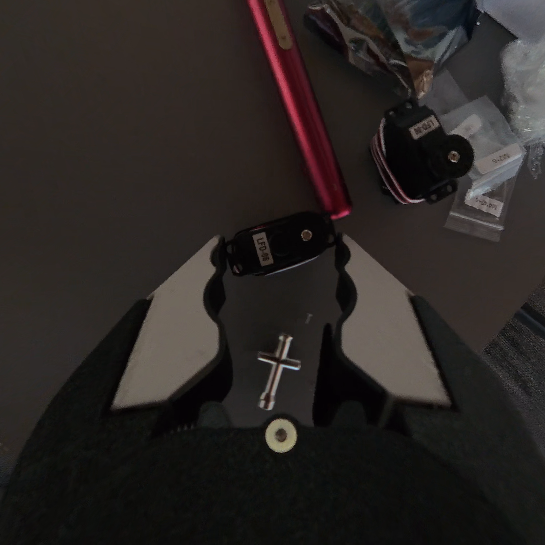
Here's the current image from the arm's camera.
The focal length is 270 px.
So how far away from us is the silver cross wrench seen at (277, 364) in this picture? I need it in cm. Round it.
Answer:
Approx. 16 centimeters.
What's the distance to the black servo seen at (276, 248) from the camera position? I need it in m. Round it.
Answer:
Approx. 0.13 meters.
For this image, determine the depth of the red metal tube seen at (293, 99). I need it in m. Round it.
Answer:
Approx. 0.14 meters.
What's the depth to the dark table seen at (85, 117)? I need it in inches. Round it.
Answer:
Approx. 6 inches.
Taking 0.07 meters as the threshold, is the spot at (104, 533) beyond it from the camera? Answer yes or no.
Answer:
No.
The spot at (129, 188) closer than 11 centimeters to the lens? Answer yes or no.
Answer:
No.
